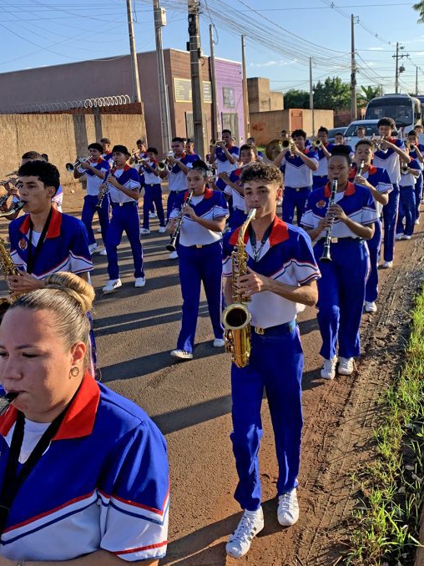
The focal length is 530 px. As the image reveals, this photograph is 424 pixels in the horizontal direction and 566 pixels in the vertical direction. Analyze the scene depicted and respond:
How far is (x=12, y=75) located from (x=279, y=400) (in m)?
32.2

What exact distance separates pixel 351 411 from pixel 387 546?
1.65m

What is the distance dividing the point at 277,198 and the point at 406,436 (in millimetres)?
2385

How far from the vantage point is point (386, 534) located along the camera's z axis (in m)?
3.55

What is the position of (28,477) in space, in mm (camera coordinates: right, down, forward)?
(-574, 609, 1655)

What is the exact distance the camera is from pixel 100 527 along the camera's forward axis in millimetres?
1641

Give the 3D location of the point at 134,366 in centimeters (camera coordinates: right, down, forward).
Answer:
(-89, 96, 611)

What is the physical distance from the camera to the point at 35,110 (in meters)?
25.7

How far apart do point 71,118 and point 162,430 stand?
1683cm

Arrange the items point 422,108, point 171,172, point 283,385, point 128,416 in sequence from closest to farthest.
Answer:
point 128,416
point 283,385
point 171,172
point 422,108

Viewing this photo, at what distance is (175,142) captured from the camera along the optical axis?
39.4 ft

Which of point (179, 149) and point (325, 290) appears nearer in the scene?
point (325, 290)

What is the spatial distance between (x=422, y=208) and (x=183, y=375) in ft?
37.2

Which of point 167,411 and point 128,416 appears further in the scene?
point 167,411

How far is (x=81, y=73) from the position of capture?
28.8 meters

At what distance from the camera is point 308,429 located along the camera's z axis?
4.77m

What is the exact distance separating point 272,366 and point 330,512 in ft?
3.89

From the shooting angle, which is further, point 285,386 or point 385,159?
point 385,159

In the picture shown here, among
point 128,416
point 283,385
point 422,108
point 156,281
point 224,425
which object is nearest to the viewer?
point 128,416

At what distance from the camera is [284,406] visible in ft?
11.7

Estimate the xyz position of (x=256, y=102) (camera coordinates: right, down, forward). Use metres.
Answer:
(3.79, -15.40, 44.77)

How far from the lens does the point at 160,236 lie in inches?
507

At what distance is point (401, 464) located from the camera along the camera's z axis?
4218 mm
